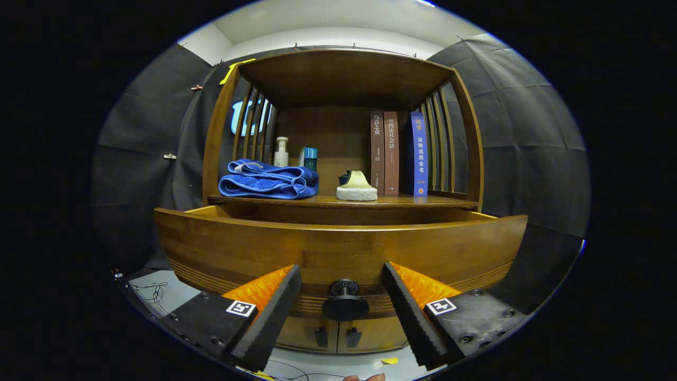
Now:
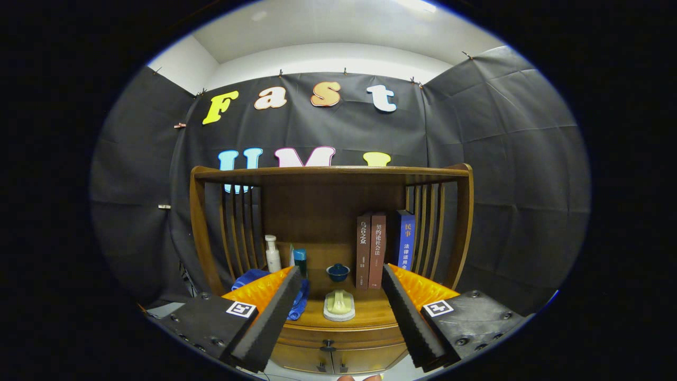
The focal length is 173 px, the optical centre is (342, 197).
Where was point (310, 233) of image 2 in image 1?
[321, 147]
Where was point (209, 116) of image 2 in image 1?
[226, 78]
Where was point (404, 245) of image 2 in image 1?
[417, 138]
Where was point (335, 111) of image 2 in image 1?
hidden
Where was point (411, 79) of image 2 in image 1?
[414, 55]
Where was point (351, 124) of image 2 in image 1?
hidden
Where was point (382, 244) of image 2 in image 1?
[395, 139]
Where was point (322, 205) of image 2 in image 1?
[335, 122]
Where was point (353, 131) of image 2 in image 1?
hidden
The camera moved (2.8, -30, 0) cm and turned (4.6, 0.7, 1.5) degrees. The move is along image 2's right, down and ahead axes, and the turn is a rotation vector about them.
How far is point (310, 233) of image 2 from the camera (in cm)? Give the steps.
In image 1: (321, 147)
Lens distortion: too large to triangulate
Depth by eye ≈ 60.4 cm
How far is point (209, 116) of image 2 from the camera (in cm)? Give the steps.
In image 1: (226, 78)
Lens distortion: too large to triangulate
Depth by eye ≈ 85.2 cm
